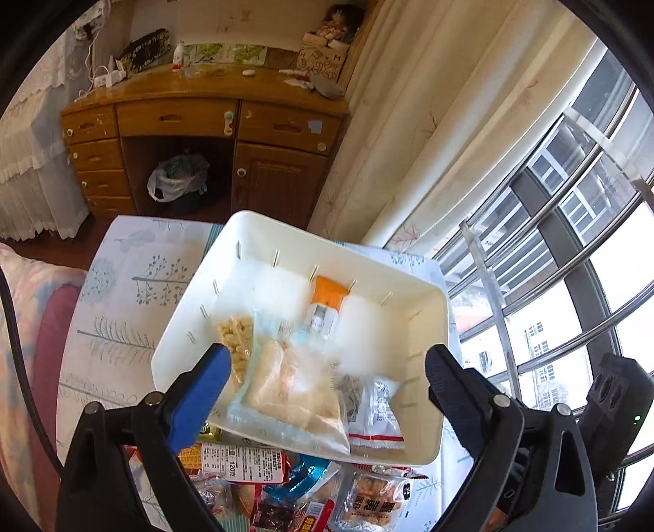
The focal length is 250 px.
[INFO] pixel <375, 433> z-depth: 9.6 inches
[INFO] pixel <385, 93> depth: 18.0 inches
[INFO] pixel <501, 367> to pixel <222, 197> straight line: 52.5 inches
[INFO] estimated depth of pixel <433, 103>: 10.8 inches
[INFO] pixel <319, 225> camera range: 32.6 inches
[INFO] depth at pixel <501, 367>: 15.4 inches
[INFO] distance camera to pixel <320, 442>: 7.9 inches
